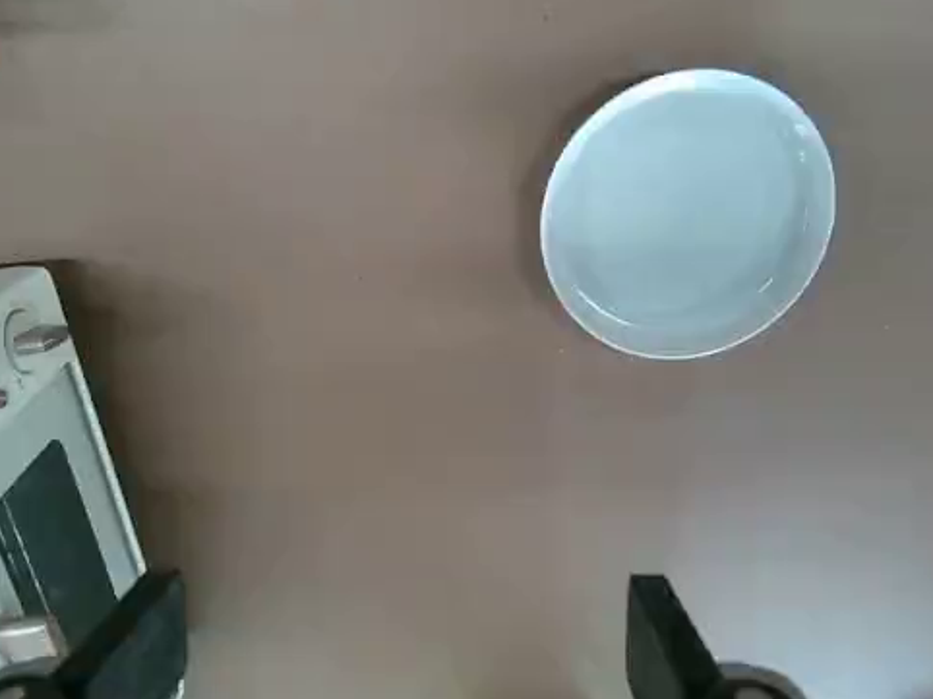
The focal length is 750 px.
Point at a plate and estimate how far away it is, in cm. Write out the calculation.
Location: (690, 196)
Opposite edges: (542, 214), (833, 214)
Size in pixels = 833 − 542 = 291 px
Real size ≈ 18.3 cm
Depth = focal length × real size / size in pixels = 750 × 18.3 / 291 = 47.2 cm
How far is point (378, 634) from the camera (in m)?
0.621
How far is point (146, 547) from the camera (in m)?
0.583
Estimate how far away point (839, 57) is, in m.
0.453
